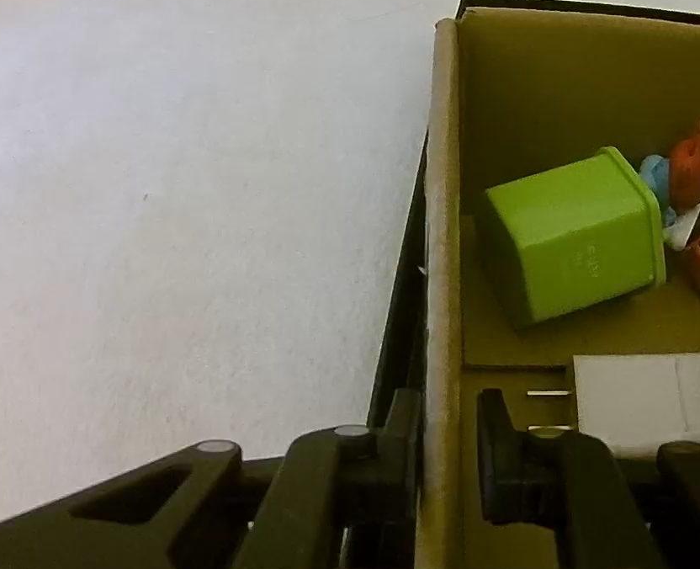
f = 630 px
Report the point-to-point distance between the spot at [444, 361] and the spot at [547, 6]. Answer in millimetres. No need to be exact. Leave out the unit.
=> 242
Kindly provide the distance between the spot at [96, 412] and the spot at [475, 52]. Answer in millimetres. No need to be exact. Leave out the unit.
=> 198
Say how far the spot at [616, 23] is from the spot at [469, 368]. Answer in millimetres. No need to be exact. Leave out the unit.
=> 125
How much further from the camera does the spot at [547, 6] appear to be than the spot at [475, 52] (millimetres)? No need to be exact. Leave out the unit.
=> 97
